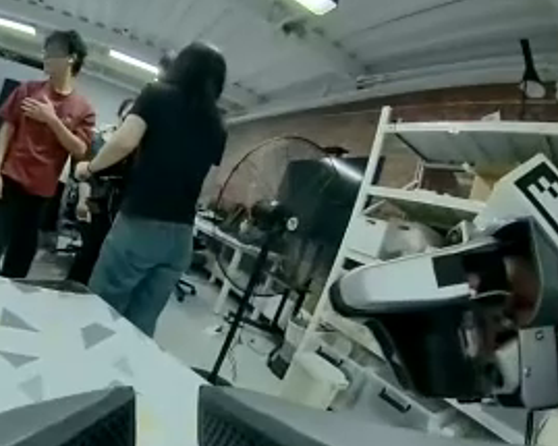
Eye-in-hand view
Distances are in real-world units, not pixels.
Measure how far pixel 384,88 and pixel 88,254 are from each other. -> 3088 mm
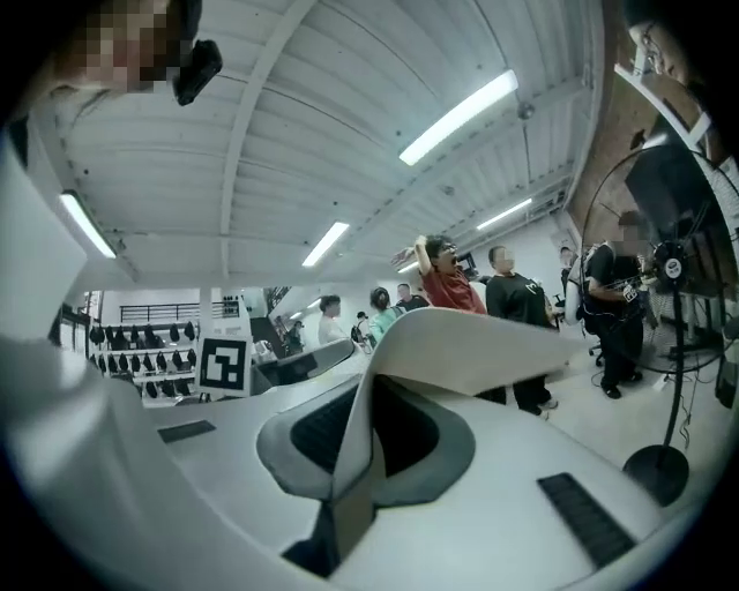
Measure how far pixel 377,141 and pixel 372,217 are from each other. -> 1330 mm
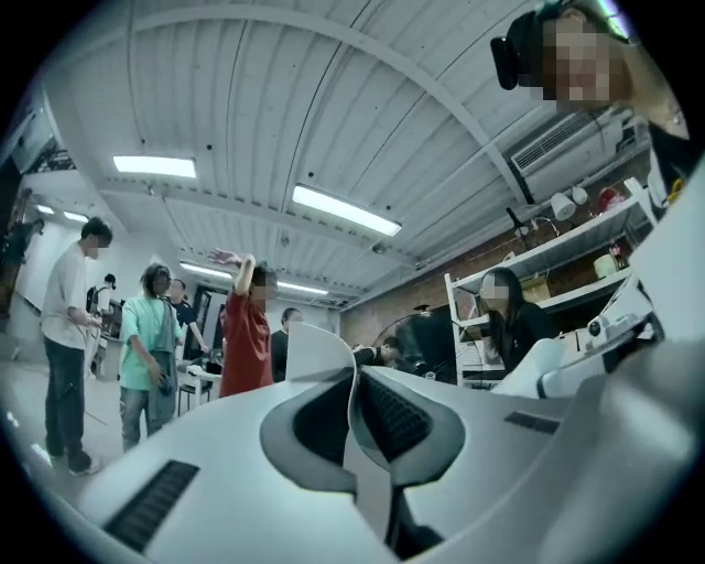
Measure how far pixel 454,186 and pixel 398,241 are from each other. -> 1261 mm
